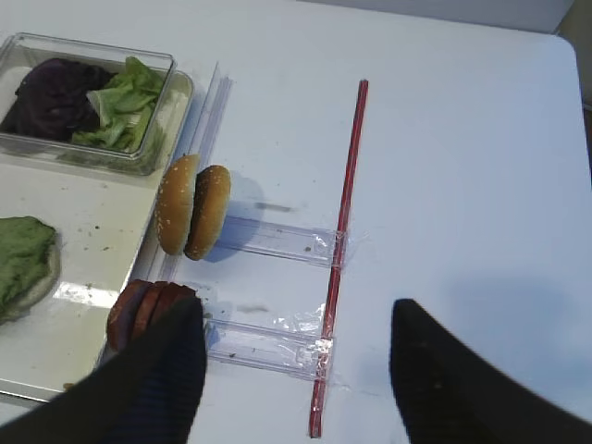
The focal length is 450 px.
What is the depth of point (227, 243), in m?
0.47
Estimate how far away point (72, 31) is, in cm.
58.7
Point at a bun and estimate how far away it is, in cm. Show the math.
Location: (213, 182)
Edge pixels: (201, 258), (216, 166)
Size in the image = √((216 − 201)² + (258 − 166)²) = 93 px
Real size ≈ 8.6 cm
Distance from the camera = focal length × real size ÷ size in the image = 450 × 8.6 ÷ 93 = 41.6 cm
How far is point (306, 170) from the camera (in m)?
0.51
